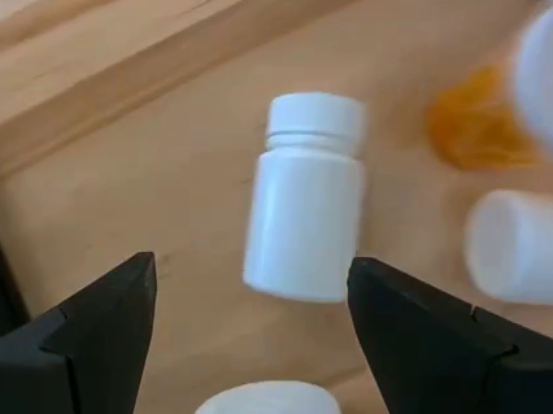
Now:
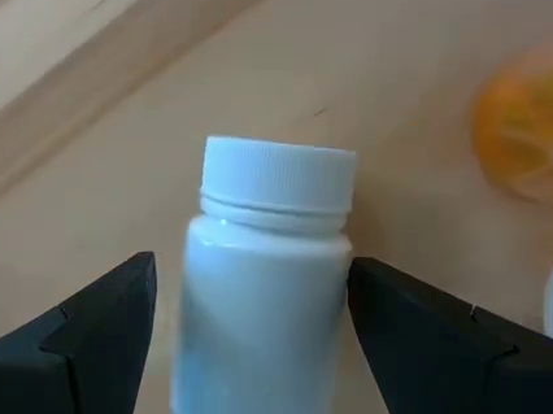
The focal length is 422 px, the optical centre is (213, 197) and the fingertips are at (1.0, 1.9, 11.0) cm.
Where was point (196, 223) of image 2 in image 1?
[265, 154]
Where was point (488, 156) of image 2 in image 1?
[436, 134]
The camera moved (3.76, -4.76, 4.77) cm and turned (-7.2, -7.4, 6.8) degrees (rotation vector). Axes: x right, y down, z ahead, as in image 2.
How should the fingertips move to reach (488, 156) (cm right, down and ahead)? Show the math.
In image 1: (436, 134)
Lens distortion: small
Without the rotation = (436, 134) rotated by (7.2, 7.4, -6.8) degrees = (507, 38)
Parallax in y = 38 - 156 = -118 px
Pixels from centre = 38 - 197 = -159 px
Depth = (focal length * move down - pixels from centre * move ahead) / parallax = (422 * (-4.76) - (-159) * 4.77) / (-118) = (-2008.72 - (-758.43)) / (-118) = -1250.29 / (-118) = 10.6 cm
Right of the camera = (x - centre x) * depth / focal length = (488 - 213) * 10.6 / 422 = 6.9 cm
Down from the camera = (y - centre y) * depth / focal length = (156 - 197) * 10.6 / 422 = -1.0 cm
Offset = (right, down, depth) - fingertips = (6.9, -1.0, 10.6) - (1.0, 1.9, 11.0) = (5.9, -2.9, -0.4) cm
Would the fingertips close on that exact spot? no
